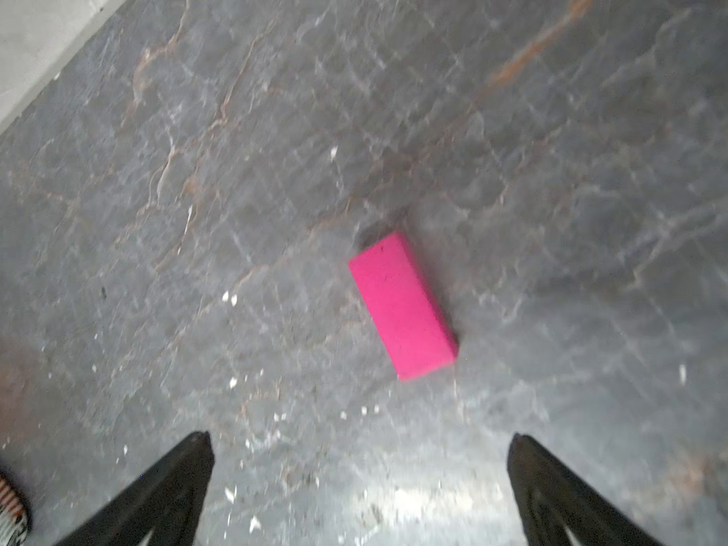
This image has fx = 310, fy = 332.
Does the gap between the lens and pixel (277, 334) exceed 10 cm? Yes.
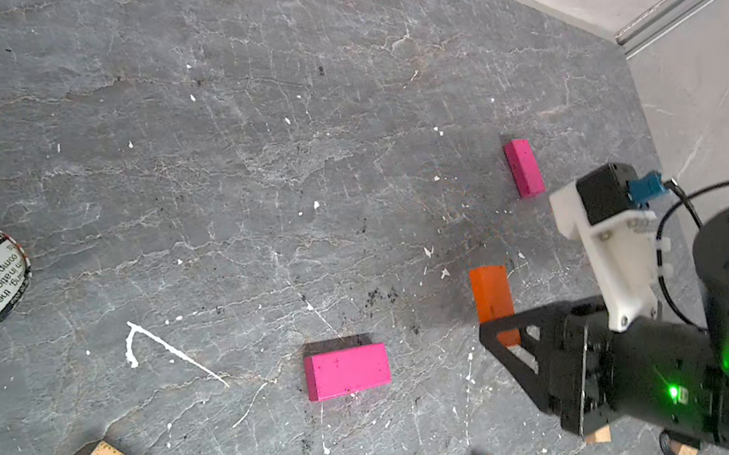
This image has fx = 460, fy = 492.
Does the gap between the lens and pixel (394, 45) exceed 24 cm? Yes.
